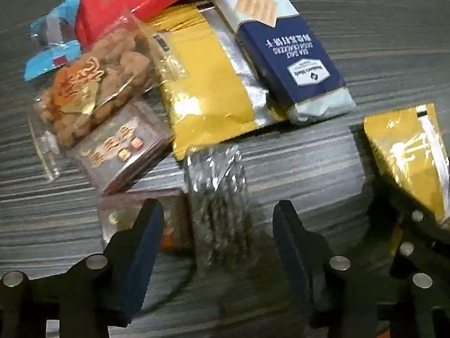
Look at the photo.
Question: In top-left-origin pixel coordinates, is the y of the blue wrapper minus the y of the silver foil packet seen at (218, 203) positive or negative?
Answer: Negative.

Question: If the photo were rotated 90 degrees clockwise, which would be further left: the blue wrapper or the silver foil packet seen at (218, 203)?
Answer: The silver foil packet.

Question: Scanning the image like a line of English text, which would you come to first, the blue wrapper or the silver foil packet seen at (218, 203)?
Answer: The blue wrapper.

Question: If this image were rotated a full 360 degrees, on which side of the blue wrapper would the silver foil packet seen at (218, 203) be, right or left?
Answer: Right.

